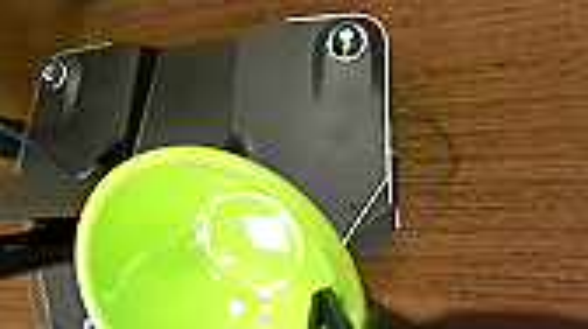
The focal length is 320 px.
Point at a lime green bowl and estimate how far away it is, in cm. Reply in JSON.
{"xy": [211, 250], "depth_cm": 17.2}
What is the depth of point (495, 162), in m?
0.591
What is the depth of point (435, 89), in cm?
57.4
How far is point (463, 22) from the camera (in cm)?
59.0
